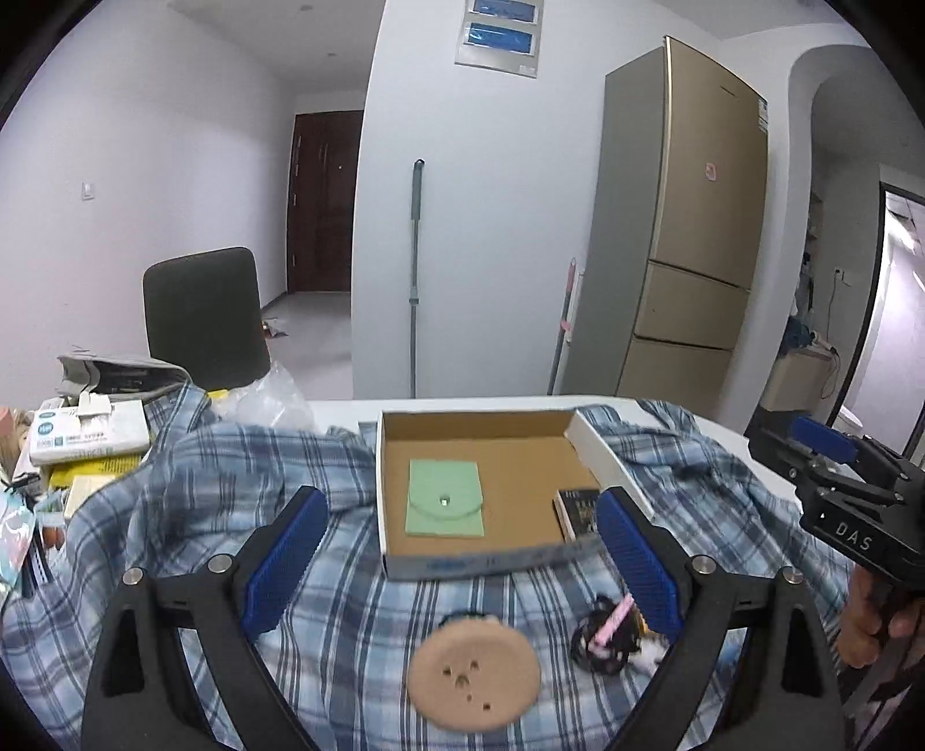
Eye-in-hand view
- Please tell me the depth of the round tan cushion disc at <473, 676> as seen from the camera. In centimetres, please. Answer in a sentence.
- From the viewpoint of this photo, the round tan cushion disc at <473, 676> is 16.1 cm away.
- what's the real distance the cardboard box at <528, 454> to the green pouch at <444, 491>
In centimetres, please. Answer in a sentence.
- The distance from the cardboard box at <528, 454> to the green pouch at <444, 491> is 12.0 cm.
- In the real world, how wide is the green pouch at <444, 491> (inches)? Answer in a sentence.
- The real-world width of the green pouch at <444, 491> is close to 2.8 in.
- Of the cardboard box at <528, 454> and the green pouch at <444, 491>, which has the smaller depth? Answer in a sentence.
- Checking the cardboard box at <528, 454> against the green pouch at <444, 491>, the one with less depth is the green pouch.
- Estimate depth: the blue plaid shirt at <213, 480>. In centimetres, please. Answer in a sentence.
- Looking through the camera, the blue plaid shirt at <213, 480> is about 24.1 cm away.
